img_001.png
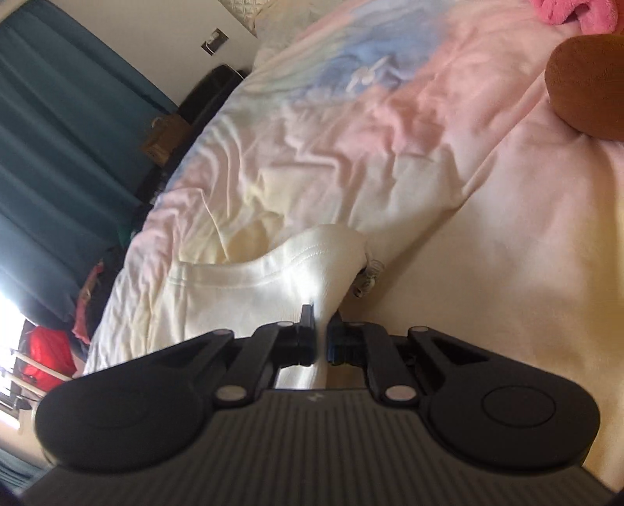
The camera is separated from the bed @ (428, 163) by 7.4 inches.
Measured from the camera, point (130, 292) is 18.7 inches away.
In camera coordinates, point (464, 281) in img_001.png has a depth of 5.1 inches.
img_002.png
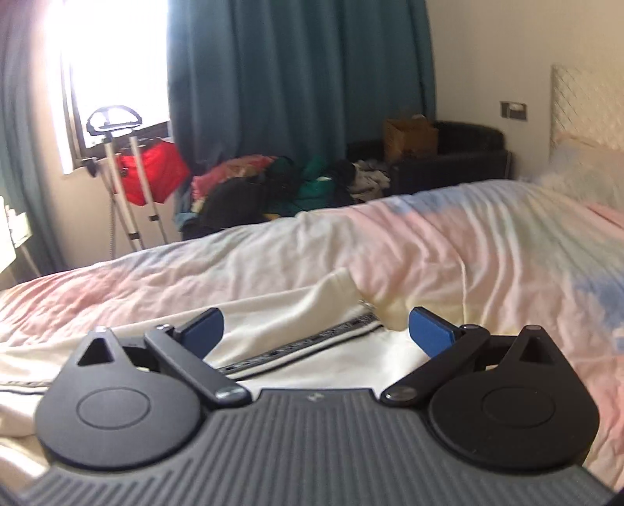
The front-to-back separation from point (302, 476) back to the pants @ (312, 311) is 12.7 inches.
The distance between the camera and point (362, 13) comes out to 52.2 inches.
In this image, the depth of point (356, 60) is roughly 57.1 inches.
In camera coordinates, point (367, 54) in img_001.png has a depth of 13.8 inches.
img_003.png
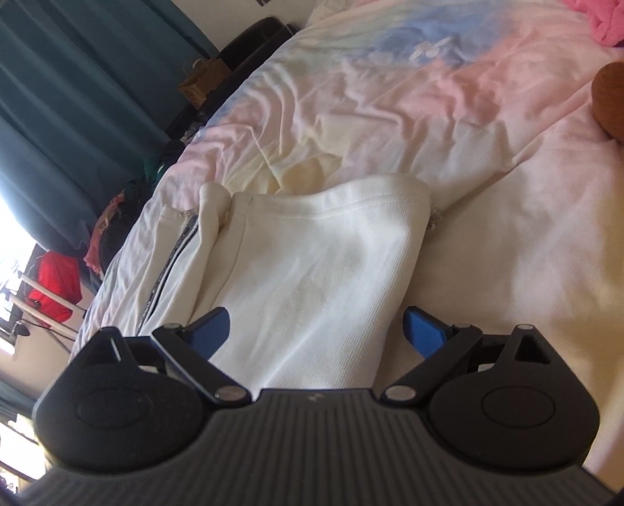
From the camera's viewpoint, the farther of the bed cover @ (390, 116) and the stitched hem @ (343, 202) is the bed cover.
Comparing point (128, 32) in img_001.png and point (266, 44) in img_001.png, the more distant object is point (128, 32) in img_001.png.
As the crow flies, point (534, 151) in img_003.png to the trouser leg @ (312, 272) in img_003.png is 7.5 inches.
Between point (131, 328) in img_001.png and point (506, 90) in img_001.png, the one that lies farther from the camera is point (131, 328) in img_001.png.
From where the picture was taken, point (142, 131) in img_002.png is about 55.3 inches away.
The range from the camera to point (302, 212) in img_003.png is 10.1 inches.
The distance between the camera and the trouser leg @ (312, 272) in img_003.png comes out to 8.3 inches.
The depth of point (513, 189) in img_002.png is 26.8 inches.
